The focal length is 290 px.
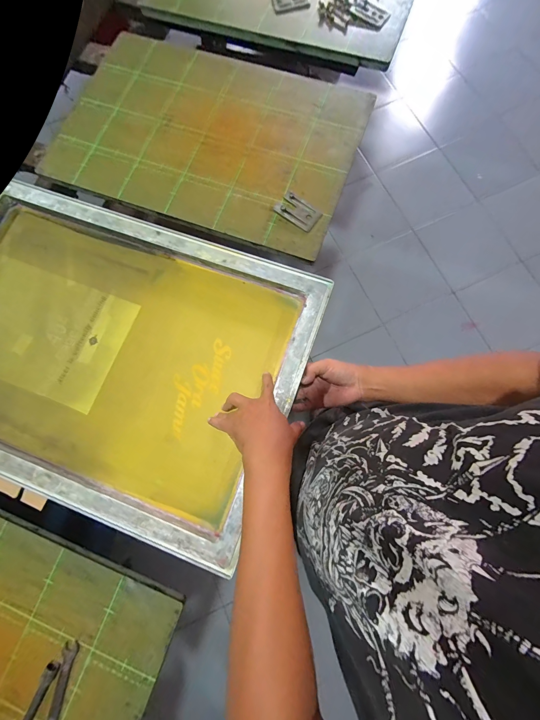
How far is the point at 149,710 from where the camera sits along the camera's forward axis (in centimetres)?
113.1

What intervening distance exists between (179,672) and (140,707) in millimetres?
1044

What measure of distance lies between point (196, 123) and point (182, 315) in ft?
1.343

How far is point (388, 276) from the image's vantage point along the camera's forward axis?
5.029 feet

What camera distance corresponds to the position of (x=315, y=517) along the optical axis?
1.045ft

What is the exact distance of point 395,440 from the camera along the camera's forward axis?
0.981ft

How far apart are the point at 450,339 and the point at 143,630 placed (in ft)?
5.179

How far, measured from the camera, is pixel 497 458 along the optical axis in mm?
206

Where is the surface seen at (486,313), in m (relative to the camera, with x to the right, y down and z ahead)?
(1.096, -0.235, 1.462)

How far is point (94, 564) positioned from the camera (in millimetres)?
431

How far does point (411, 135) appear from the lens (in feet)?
5.615

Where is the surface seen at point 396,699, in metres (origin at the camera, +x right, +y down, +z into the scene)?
(0.074, 0.200, 0.170)

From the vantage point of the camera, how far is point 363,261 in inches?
61.41

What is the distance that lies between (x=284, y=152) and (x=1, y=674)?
955 mm

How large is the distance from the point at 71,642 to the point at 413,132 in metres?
2.444

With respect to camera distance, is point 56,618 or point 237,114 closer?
point 56,618

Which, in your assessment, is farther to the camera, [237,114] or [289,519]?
[237,114]

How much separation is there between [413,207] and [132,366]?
1857 millimetres

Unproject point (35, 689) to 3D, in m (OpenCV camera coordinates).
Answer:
(-0.318, 0.446, 0.392)

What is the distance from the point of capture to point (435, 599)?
0.178 meters

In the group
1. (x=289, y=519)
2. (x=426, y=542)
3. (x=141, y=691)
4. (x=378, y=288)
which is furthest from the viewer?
(x=378, y=288)

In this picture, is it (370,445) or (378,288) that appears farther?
(378,288)

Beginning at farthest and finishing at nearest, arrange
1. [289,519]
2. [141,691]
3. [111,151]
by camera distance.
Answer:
[111,151] > [141,691] > [289,519]
